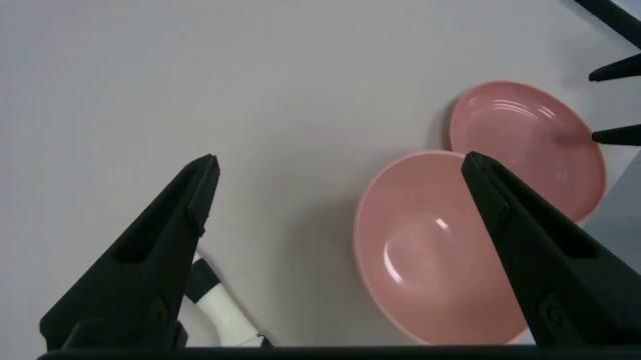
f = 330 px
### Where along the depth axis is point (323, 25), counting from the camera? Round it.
Around 42 centimetres.

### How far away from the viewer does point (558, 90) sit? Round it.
Around 42 centimetres.

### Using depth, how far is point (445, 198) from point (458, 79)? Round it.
Around 19 centimetres.

